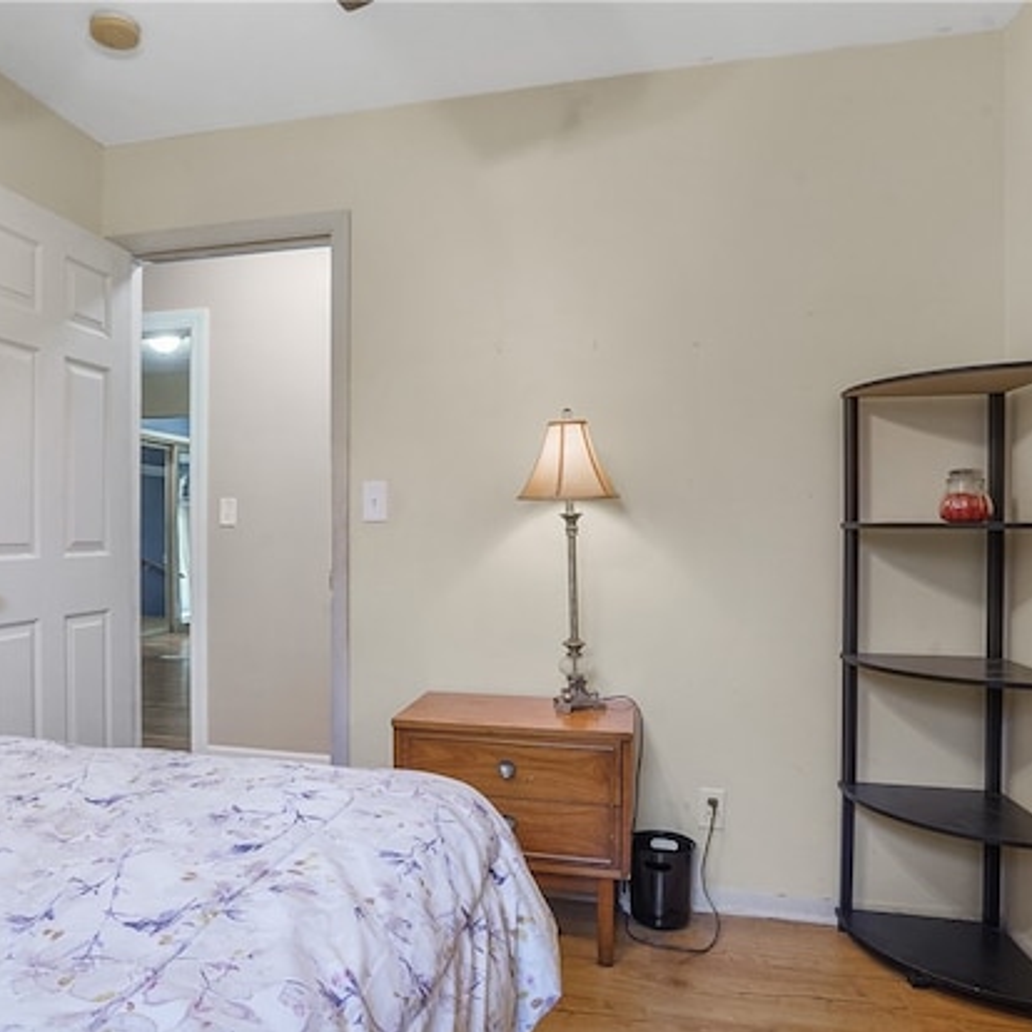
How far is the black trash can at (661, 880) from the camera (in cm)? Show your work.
Endpoints: (664, 830), (658, 930)
Real size: about 27.3 cm
Size in pixels = sqrt((664 - 658)^2 + (930 - 830)^2) = 100 px
Focal length: about 790 px
Depth = focal length * real size / size in pixels = 790 * 27.3 / 100 = 215.7 cm
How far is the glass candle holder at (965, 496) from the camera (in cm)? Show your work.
Endpoints: (965, 468), (965, 523)
Real size: about 13.8 cm
Size in pixels = 523 - 468 = 55 px
Depth = focal length * real size / size in pixels = 790 * 13.8 / 55 = 198.2 cm
